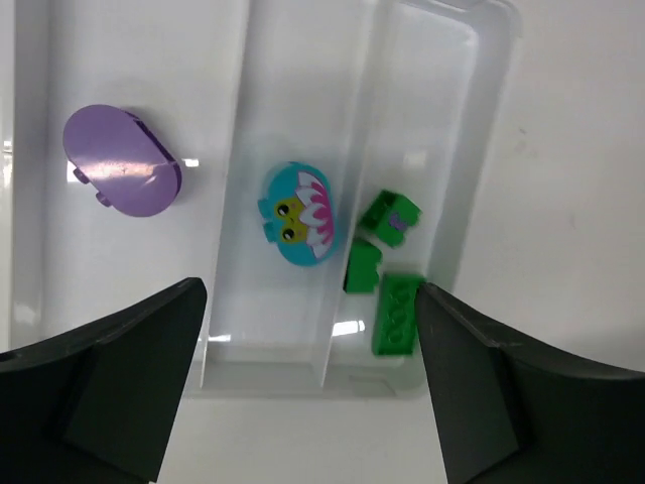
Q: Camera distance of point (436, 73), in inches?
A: 10.5 in
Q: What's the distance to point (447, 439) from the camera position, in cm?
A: 11.1 cm
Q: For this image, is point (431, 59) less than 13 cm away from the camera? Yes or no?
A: No
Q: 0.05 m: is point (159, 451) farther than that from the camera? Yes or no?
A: Yes
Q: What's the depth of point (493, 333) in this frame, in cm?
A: 9.3 cm
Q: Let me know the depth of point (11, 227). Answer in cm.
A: 22.2 cm
